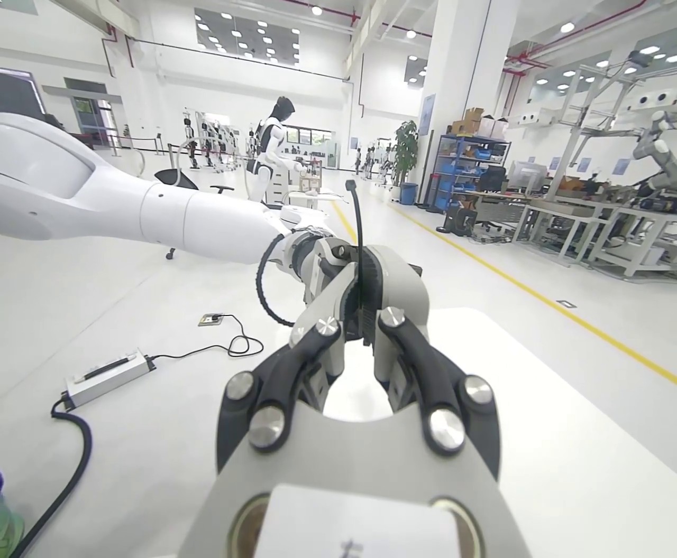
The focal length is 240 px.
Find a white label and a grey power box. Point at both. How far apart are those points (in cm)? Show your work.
White label: pixel (307, 522), depth ≈ 4.3 cm
Grey power box: pixel (81, 390), depth ≈ 97.5 cm
Gap across the image ≈ 124.8 cm
Depth gap = 97.5 - 4.3 = 93.2 cm
Distance = sqrt(gap across the image^2 + depth gap^2) = sqrt(124.8^2 + 93.2^2) = 155.8 cm
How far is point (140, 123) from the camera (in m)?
6.109
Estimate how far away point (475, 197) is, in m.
4.072
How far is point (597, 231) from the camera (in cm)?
322.2
